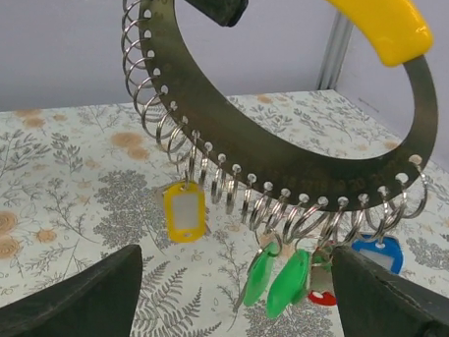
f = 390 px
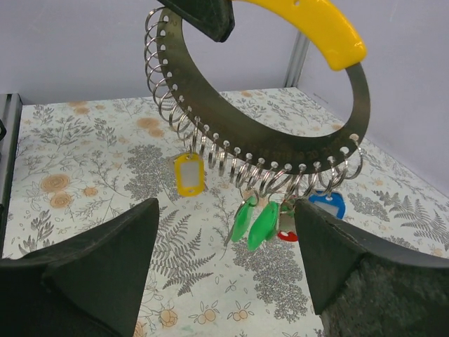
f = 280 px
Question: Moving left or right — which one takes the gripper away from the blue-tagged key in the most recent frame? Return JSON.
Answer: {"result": "left"}

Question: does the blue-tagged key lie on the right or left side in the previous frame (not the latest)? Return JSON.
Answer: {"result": "right"}

